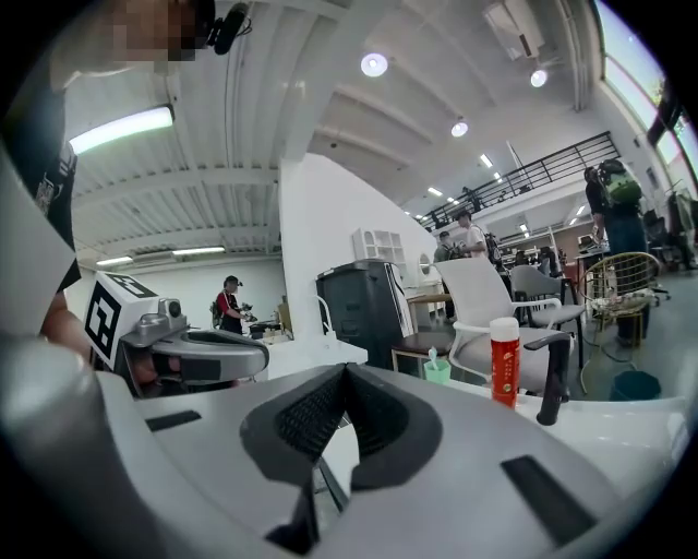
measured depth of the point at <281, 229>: 148.4 centimeters
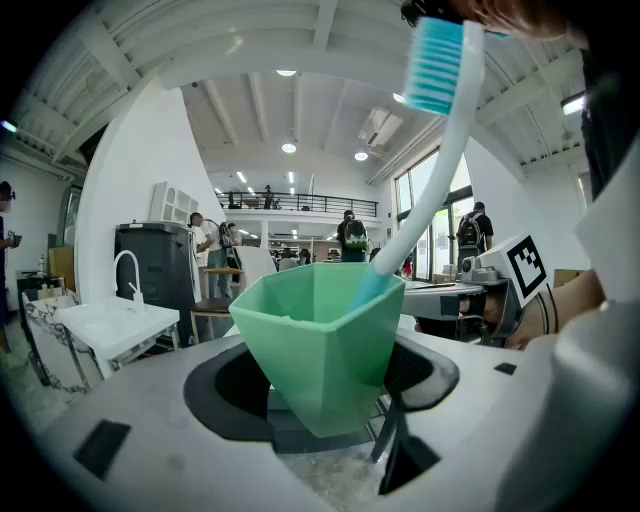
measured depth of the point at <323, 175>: 600.9 centimeters
